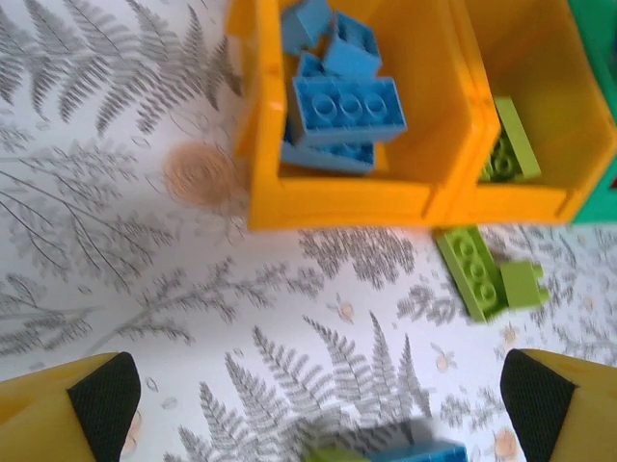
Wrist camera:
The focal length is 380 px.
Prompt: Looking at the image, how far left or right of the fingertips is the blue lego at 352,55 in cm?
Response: 2.2 centimetres to the right.

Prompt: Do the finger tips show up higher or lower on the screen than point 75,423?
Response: Higher.

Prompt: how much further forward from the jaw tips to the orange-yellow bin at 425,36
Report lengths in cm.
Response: 18.6 centimetres.

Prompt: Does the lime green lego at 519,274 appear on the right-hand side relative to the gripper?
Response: Yes.

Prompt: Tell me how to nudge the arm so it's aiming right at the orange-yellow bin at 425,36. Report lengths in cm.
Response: 6.6 centimetres to the right, 8.0 centimetres up.

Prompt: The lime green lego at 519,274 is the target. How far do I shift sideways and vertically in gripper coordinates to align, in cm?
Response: 13.5 centimetres to the right, 6.2 centimetres down.

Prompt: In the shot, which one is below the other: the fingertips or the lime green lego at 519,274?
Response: The fingertips.

